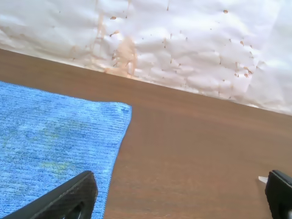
How far does the TCP still need to travel forward to reach the level of the cloth located at (41, 153)? (Unit: mm) Just the number. 146
In this wrist-cam shot, is the cloth located at (41, 153) on the left or the right side of the fingers? left
